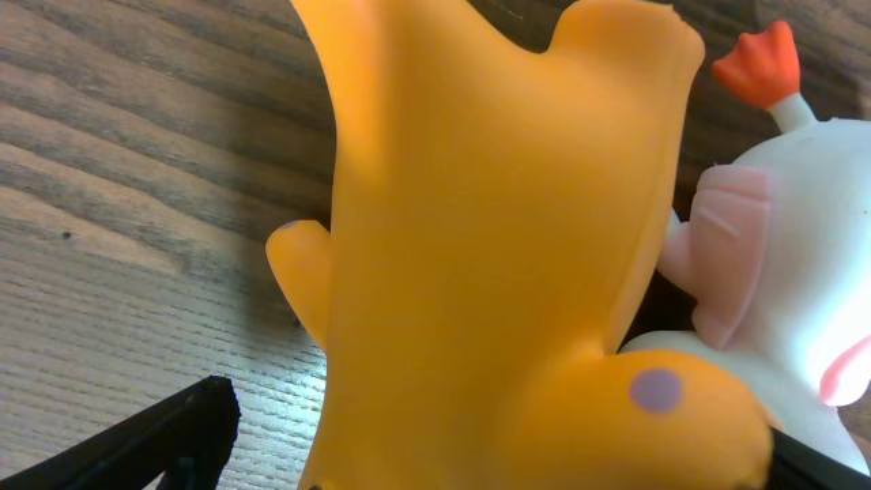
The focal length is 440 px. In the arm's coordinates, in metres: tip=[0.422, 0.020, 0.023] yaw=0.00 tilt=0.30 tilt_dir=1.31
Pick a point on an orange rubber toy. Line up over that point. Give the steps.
Orange rubber toy: at (464, 291)
Spot straight below the gripper: (434, 402)
Gap right in the image: about 0.004 m
Gap up in the image: about 0.029 m
Image right, in the arm's axes = (cos(yaw), sin(yaw)) = (cos(0.00), sin(0.00)) = (1.000, 0.000)
Image up, in the arm's axes = (-sin(yaw), cos(yaw)) = (0.000, 1.000)
Move = gap right * image right + gap up * image up = 0.004 * (1.000, 0.000) + 0.029 * (0.000, 1.000) = (0.004, 0.029) m
New position = tip + move = (0.422, 0.020) + (0.004, 0.029) = (0.426, 0.049) m
Distance to move = sqrt(0.004^2 + 0.029^2) = 0.029 m
Lined up already (within 0.02 m)? 0.029 >= 0.02, so no
